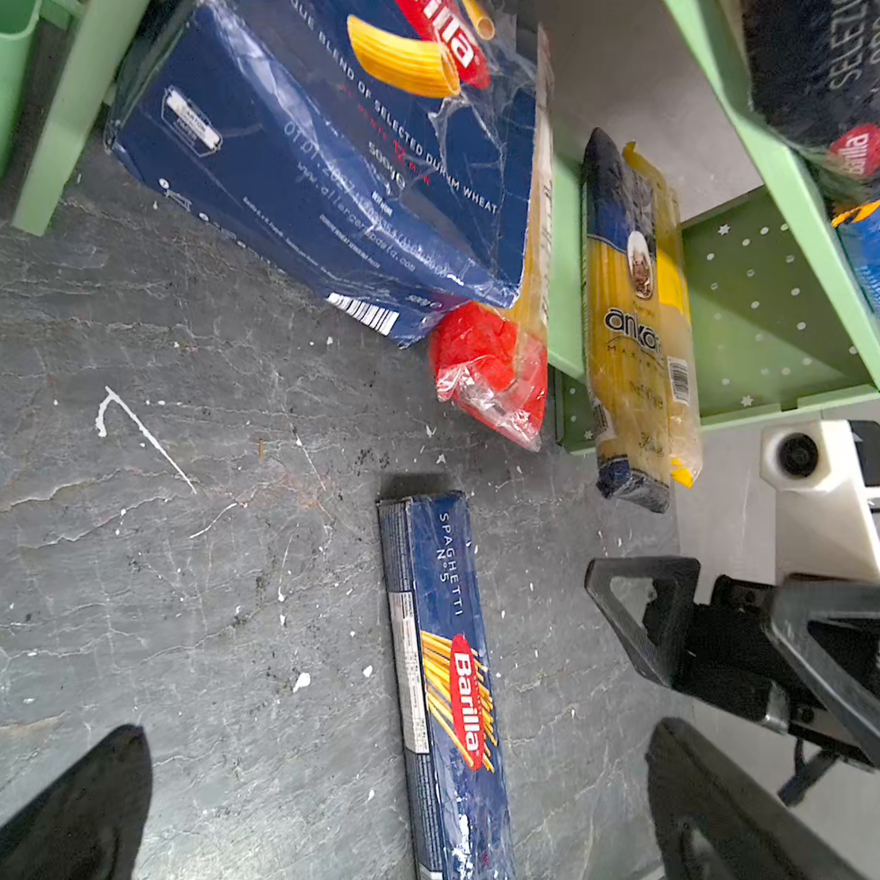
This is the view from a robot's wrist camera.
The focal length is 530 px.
what's the side-to-side gap from the fingers to the long narrow pasta box seen at x=453, y=756
=> right 3.7 cm
how much left or right till im lined up with the yellow spaghetti pack seen at x=623, y=309
=> right 16.3 cm
if the hand moves 76 cm straight ahead, does it still fall short of the yellow spaghetti pack seen at x=623, y=309
True or false?
=> false
